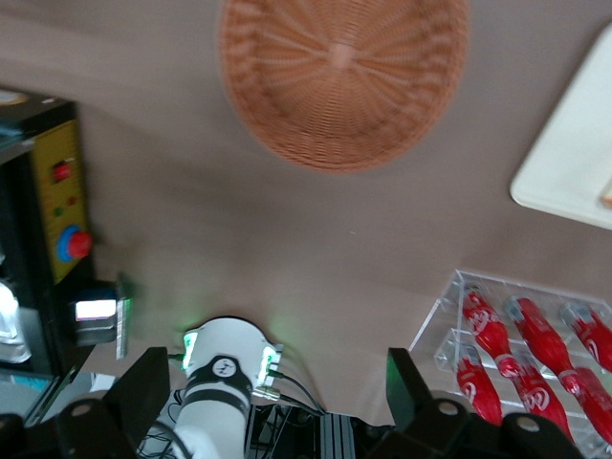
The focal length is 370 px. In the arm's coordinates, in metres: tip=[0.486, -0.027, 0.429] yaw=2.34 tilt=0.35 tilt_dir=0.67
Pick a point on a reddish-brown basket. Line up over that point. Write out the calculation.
Reddish-brown basket: at (338, 83)
Where the gripper would land: (307, 125)
Offset right in the picture ~ 0.043 m
Offset up in the picture ~ 0.056 m
Picture right, in the arm's axes = (cos(yaw), sin(yaw)) = (cos(2.34), sin(2.34)) = (-0.696, 0.718)
Picture up, in the arm's axes = (-sin(yaw), cos(yaw)) = (-0.718, -0.696)
Move = offset right * picture right + offset up * picture up = 0.043 * (-0.696, 0.718) + 0.056 * (-0.718, -0.696) = (-0.070, -0.008) m
New position = tip + move = (0.486, -0.027) + (-0.070, -0.008) = (0.416, -0.035) m
Length of the move = sqrt((-0.070)**2 + (-0.008)**2) = 0.070 m
Lined up before moving (within 0.02 m)? 0.070 >= 0.02, so no
